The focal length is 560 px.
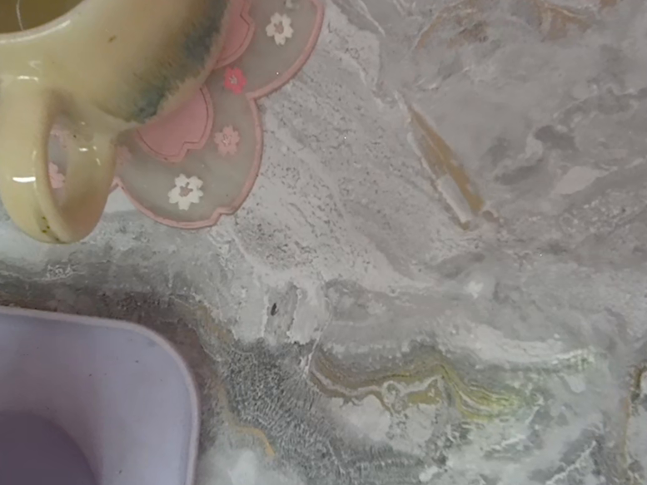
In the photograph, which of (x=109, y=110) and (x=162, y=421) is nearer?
(x=109, y=110)

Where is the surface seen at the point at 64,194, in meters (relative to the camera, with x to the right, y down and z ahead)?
(-0.088, -0.015, 0.186)

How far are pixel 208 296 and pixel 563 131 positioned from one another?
15.3 centimetres

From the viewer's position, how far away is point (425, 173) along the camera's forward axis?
0.751 feet

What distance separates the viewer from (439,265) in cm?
22.5

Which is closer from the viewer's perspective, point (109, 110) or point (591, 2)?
point (109, 110)

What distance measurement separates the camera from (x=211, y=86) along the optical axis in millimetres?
236

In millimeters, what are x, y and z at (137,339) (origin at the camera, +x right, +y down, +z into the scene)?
(-77, 38, 226)

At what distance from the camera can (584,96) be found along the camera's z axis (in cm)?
22.8

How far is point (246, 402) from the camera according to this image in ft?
0.738

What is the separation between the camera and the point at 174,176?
0.234m

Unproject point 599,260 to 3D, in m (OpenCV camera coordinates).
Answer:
(0.103, 0.007, 0.221)

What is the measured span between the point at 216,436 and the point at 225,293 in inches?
2.16

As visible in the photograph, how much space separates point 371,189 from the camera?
0.230 metres

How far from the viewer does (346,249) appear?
228 millimetres

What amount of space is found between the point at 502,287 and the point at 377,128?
7.7 centimetres

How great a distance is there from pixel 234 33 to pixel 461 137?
0.335 feet

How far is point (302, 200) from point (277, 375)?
68 millimetres

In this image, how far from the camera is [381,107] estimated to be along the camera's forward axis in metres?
0.233

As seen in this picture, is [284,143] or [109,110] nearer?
[109,110]

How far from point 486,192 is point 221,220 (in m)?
0.107
